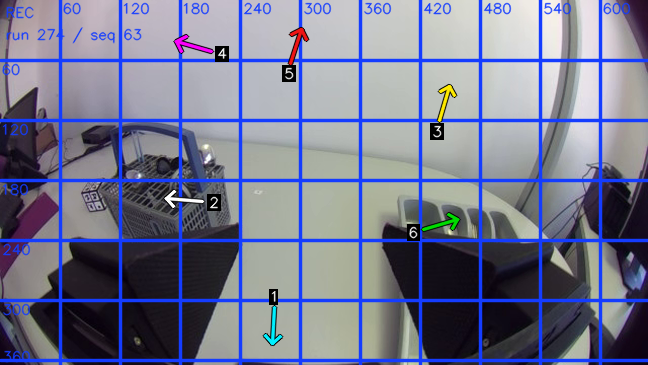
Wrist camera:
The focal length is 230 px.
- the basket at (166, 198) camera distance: 28 centimetres.
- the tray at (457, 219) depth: 40 centimetres.
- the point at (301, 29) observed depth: 58 centimetres.
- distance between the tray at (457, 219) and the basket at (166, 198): 53 centimetres.
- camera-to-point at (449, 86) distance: 59 centimetres.
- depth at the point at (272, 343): 23 centimetres.
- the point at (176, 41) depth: 63 centimetres.
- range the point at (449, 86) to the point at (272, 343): 76 centimetres.
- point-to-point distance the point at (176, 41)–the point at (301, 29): 47 centimetres.
